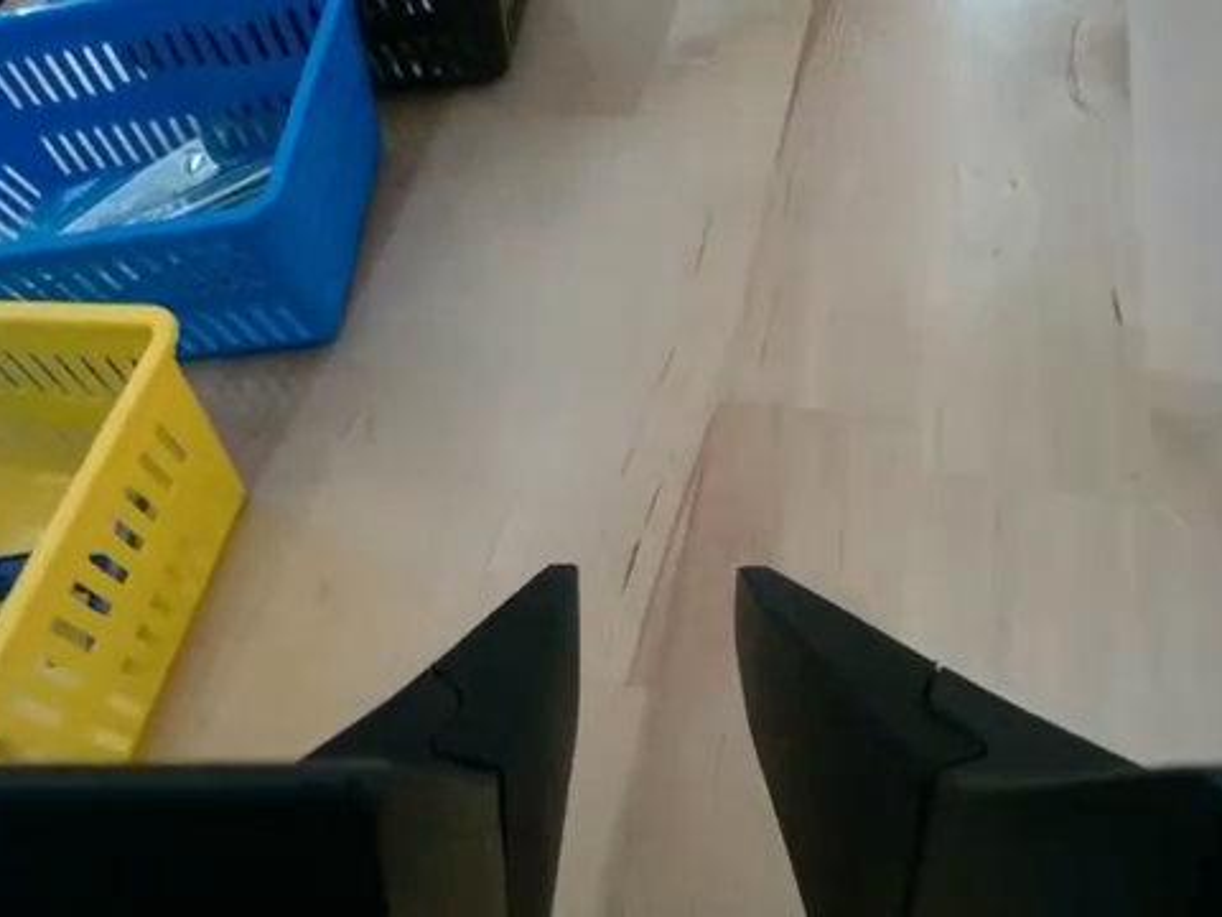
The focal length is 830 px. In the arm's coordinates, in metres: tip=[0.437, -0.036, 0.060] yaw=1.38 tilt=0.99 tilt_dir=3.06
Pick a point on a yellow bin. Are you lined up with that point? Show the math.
Yellow bin: at (24, 403)
Spot straight below the gripper: (692, 752)
Offset right in the image ≈ -0.155 m
Offset up in the image ≈ 0.082 m
Image right, in the arm's axes = (cos(yaw), sin(yaw)) = (cos(1.38), sin(1.38)) = (0.190, 0.982)
Image up, in the arm's axes = (-sin(yaw), cos(yaw)) = (-0.982, 0.190)
Move = offset right × image right + offset up × image up = -0.155 × (0.190, 0.982) + 0.082 × (-0.982, 0.190) = (-0.110, -0.137) m
Target = tip + move = (0.437, -0.036) + (-0.110, -0.137) = (0.327, -0.173) m
Distance to move = √((-0.110)² + (-0.137)²) = 0.176 m
Lined up (within 0.02 m)? 0.176 ≥ 0.02, so no
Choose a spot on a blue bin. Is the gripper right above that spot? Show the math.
Blue bin: at (39, 100)
Spot straight below the gripper: (692, 752)
Offset right in the image ≈ -0.200 m
Offset up in the image ≈ 0.212 m
Image right, in the arm's axes = (cos(yaw), sin(yaw)) = (cos(1.38), sin(1.38)) = (0.190, 0.982)
Image up, in the arm's axes = (-sin(yaw), cos(yaw)) = (-0.982, 0.190)
Move = offset right × image right + offset up × image up = -0.200 × (0.190, 0.982) + 0.212 × (-0.982, 0.190) = (-0.246, -0.156) m
Target = tip + move = (0.437, -0.036) + (-0.246, -0.156) = (0.191, -0.192) m
Distance to move = √((-0.246)² + (-0.156)²) = 0.291 m
Lined up (within 0.02 m)? 0.291 ≥ 0.02, so no
